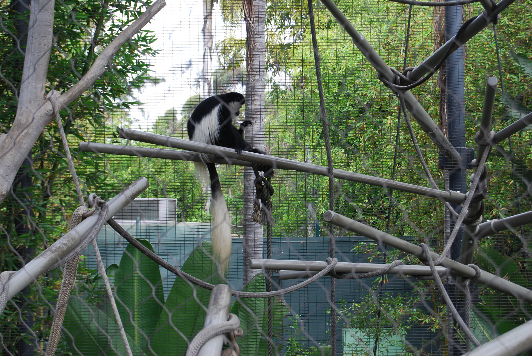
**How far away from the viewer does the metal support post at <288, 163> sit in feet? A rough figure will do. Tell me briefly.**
Looks like 10 feet.

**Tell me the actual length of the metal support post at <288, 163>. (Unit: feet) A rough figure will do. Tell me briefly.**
Best guess, 8 feet.

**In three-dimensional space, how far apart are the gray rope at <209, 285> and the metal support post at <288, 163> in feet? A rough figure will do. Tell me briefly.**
Roughly 4 feet in a straight line.

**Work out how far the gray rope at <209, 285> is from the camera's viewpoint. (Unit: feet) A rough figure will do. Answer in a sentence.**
The camera is 7 feet from the gray rope at <209, 285>.

